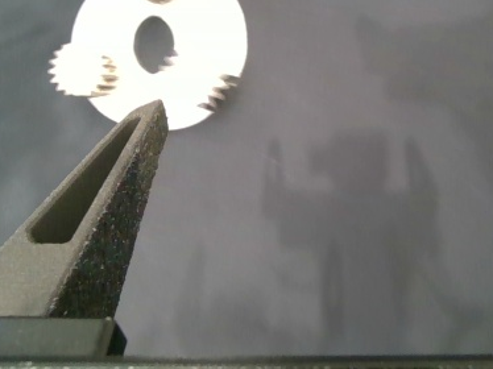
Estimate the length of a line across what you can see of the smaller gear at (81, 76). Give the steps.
Actual span ≈ 3.2 cm
Endpoints: (75, 95), (89, 55)
Span in the image = sqrt((89 - 75)^2 + (95 - 55)^2) = 42 px
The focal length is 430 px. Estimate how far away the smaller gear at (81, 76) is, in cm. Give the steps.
Depth = focal length * actual span / span in the image = 430 * 3.2 / 42 = 32.8 cm
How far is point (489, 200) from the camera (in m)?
0.311
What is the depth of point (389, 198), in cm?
32.3
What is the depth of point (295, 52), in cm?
33.1
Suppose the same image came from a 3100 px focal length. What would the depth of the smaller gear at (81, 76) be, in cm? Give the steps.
Depth = focal length * actual span / span in the image = 3100 * 3.2 / 42 = 236.2 cm
